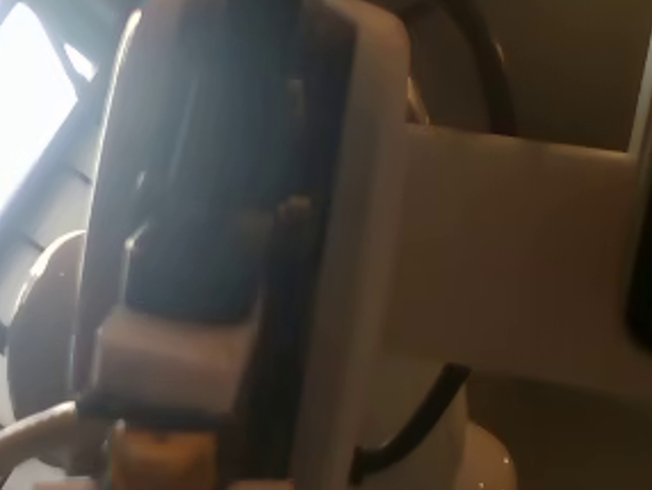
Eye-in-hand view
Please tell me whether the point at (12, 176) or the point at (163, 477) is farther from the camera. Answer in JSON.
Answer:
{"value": "point at (12, 176)"}
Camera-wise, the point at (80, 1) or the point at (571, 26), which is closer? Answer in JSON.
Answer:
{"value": "point at (571, 26)"}
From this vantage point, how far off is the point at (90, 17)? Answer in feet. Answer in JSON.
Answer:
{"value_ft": 12.0}
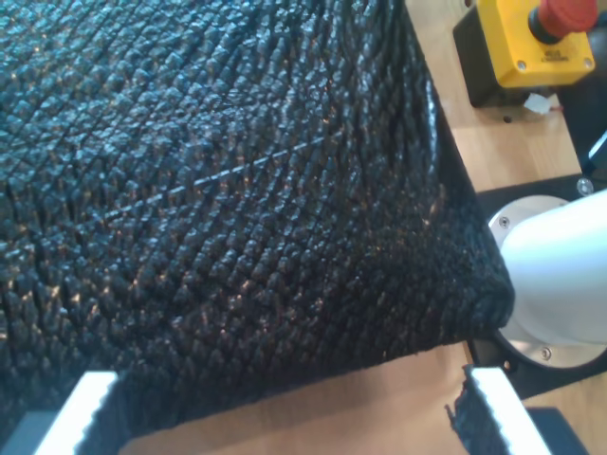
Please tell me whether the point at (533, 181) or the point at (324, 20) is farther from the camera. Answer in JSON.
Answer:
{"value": "point at (533, 181)"}
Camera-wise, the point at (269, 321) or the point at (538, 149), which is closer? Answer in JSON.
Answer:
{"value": "point at (269, 321)"}
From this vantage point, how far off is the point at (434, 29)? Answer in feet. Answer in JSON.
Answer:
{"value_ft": 1.5}
